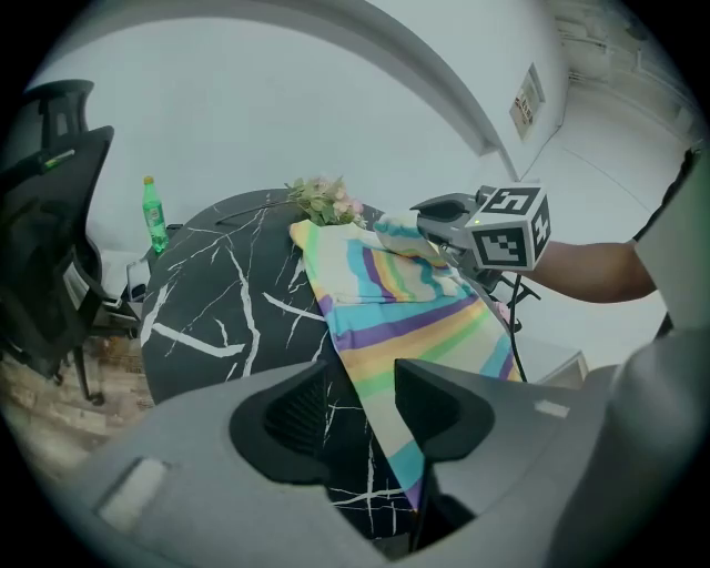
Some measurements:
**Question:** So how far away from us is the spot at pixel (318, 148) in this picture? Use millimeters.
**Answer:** 636mm.

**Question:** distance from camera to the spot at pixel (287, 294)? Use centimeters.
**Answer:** Roughly 20.1cm from the viewpoint.

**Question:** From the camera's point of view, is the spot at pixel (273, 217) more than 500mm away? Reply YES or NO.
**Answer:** NO.

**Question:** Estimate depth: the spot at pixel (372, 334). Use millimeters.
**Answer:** Looks like 200mm.

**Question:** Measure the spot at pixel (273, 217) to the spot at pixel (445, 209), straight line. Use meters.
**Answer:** The distance is about 0.323m.

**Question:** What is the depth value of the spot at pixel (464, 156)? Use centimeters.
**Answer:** About 93.1cm from the camera.

